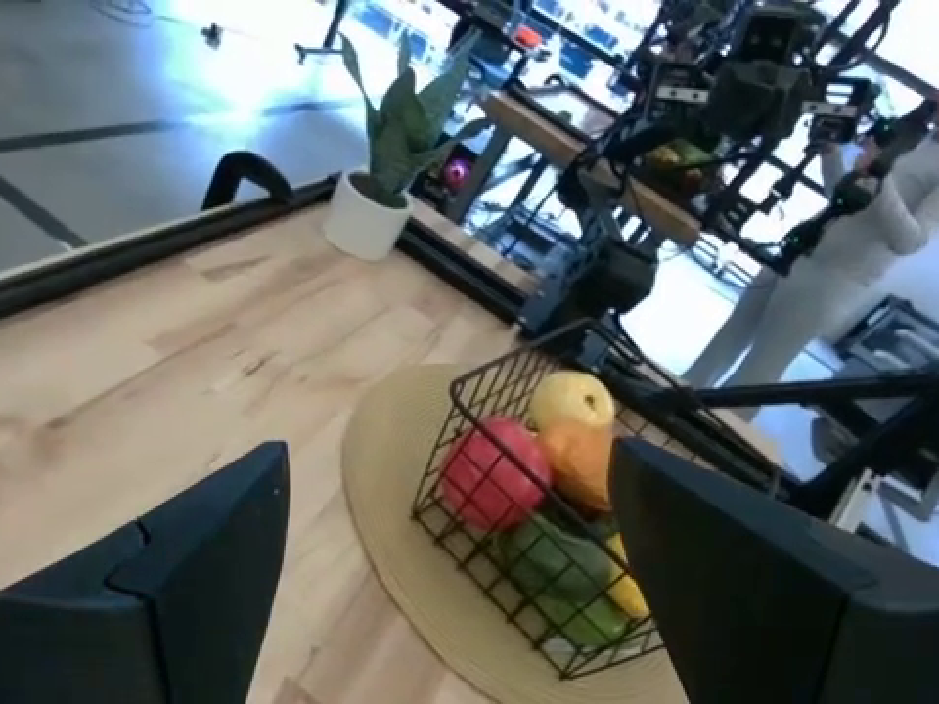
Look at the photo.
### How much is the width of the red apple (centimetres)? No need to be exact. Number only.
8

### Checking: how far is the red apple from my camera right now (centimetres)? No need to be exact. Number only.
44

